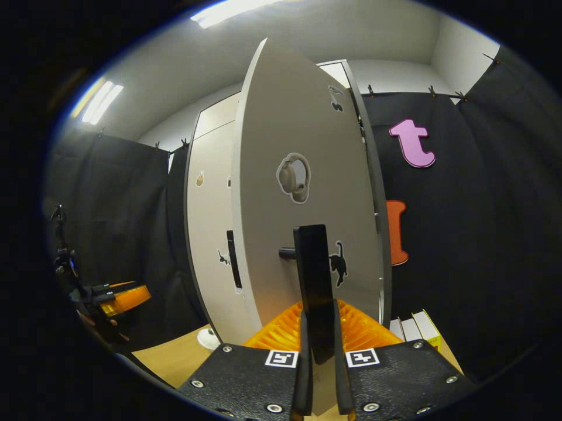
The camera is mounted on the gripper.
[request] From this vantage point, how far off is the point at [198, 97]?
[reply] approximately 201.2 centimeters
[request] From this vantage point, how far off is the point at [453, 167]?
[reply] approximately 53.2 centimeters
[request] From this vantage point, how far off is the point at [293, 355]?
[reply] approximately 6.1 centimeters
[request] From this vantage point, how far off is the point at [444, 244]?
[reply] approximately 53.9 centimeters
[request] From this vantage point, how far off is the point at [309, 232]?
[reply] approximately 11.9 centimeters
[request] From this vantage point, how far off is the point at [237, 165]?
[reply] approximately 13.4 centimeters
